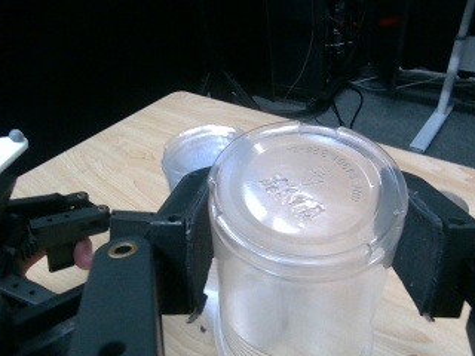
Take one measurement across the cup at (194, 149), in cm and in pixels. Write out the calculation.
Actual span: about 4.5 cm
Endpoints: (164, 169), (229, 127)
Span in pixels = sqrt((229 - 164)^2 + (169 - 127)^2) = 77 px
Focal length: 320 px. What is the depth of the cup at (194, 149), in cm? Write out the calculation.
Distance from the camera = focal length * actual span / span in pixels = 320 * 4.5 / 77 = 18.7 cm
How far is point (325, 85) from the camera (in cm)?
170.5
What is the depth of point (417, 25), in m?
1.86
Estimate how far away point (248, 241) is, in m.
0.07
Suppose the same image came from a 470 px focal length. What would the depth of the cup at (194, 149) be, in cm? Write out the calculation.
Distance from the camera = focal length * actual span / span in pixels = 470 * 4.5 / 77 = 27.5 cm
